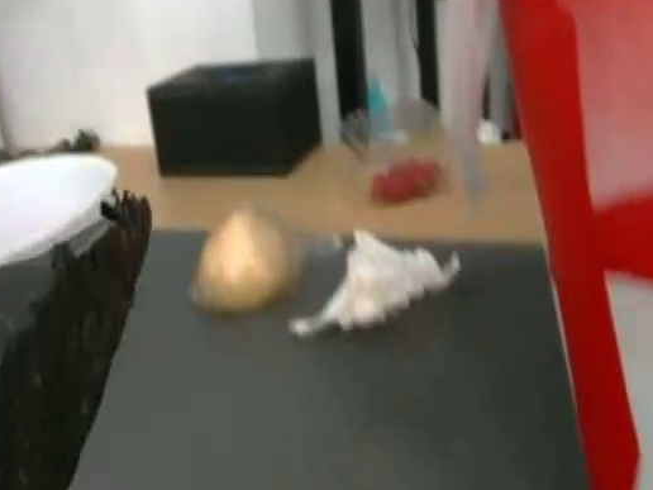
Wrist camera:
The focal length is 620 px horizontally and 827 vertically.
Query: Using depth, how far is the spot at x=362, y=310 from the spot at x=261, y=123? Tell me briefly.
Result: That's roughly 37.0 cm.
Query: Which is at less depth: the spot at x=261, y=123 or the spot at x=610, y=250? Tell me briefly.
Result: The spot at x=610, y=250 is closer to the camera.
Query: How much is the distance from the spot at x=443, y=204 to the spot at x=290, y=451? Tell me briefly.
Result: 33.5 cm
